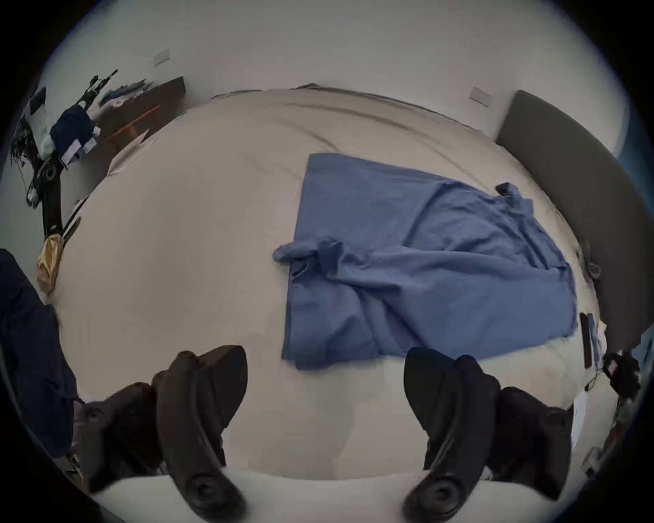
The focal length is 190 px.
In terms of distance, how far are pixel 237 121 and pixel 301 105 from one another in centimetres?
26.0

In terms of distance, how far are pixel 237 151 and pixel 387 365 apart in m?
0.456

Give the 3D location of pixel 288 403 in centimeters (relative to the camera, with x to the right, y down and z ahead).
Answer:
(-3.3, 12.2, 13.7)

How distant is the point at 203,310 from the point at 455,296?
27.7 centimetres

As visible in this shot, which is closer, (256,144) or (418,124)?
(256,144)

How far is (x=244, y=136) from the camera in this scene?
386mm

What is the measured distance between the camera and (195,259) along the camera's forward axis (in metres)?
0.204

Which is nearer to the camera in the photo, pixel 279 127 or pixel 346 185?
pixel 346 185

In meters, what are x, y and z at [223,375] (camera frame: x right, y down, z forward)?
(-0.047, 0.052, 0.070)

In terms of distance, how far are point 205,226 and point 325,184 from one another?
0.187 meters

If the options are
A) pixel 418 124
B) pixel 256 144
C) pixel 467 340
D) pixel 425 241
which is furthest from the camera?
pixel 418 124

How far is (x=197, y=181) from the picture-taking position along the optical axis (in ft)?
0.935

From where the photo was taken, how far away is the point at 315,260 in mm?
207

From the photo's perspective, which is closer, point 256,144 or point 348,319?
point 348,319

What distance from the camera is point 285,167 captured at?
30.9 centimetres

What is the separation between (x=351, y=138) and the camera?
1.305 feet

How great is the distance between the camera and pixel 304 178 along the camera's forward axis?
0.291 metres

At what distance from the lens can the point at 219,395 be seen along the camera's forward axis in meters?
0.061

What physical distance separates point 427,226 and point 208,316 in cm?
29.9

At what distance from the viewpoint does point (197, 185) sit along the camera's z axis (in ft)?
0.917

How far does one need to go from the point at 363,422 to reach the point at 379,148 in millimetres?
481

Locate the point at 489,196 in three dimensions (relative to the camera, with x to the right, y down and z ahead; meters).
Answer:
(0.372, -0.152, 0.325)

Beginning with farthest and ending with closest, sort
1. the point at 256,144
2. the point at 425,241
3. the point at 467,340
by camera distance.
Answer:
the point at 256,144 > the point at 425,241 > the point at 467,340
